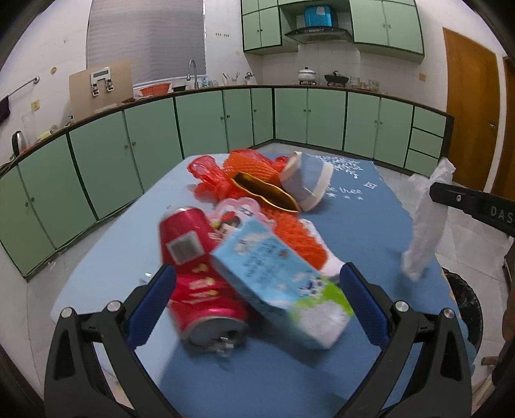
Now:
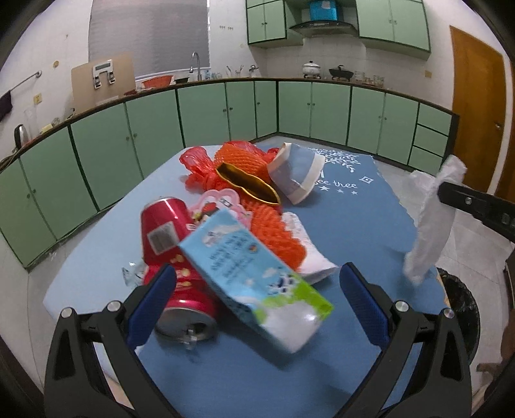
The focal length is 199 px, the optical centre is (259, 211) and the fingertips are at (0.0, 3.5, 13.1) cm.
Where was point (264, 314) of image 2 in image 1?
[297, 315]
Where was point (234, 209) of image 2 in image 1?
[256, 217]
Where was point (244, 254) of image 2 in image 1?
[275, 260]
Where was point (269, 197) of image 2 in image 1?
[288, 205]
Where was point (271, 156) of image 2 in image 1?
[280, 164]
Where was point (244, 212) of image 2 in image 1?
[266, 220]
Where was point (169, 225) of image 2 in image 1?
[191, 235]
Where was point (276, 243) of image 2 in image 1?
[301, 249]
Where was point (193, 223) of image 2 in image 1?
[214, 232]
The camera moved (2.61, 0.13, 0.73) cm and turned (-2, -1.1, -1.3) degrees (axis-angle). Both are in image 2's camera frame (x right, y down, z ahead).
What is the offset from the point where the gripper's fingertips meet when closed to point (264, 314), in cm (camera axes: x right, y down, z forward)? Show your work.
In image 1: (297, 315)
Lens distortion: too large to triangulate
Estimated depth ≈ 12.7 cm
Right of the camera ≈ 0.3 cm
Down from the camera ≈ 7.3 cm
Offset = (right, down, depth) - fingertips = (0.3, 7.3, 12.7) - (0.0, 3.5, 13.1) = (0.3, 3.8, -0.4) cm
Between the fingers? no
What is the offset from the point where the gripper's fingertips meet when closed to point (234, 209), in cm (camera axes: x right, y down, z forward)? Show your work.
In image 1: (256, 217)
Lens distortion: small
Corrected for the turn = (256, 217) rotated by (2, 1.1, 1.3) degrees = (260, 210)
Shift in x = 260 - 234 = 26 px
Pixels from centre = 260 - 259 = 1 px
Depth = (focal length · move right - pixels from centre · move ahead) / shift = (199 · 2.61 - 1 · 0.73) / 26 = (519.39 - 0.73) / 26 = 518.66 / 26 = 19.9 cm
Right of the camera = (x - centre x) · depth / focal length = (234 - 259) · 19.9 / 199 = -2.5 cm
Down from the camera = (y - centre y) · depth / focal length = (209 - 211) · 19.9 / 199 = -0.2 cm
Offset = (right, down, depth) - fingertips = (-2.5, -0.2, 19.9) - (0.0, 3.5, 13.1) = (-2.5, -3.7, 6.8) cm
Between the fingers? no
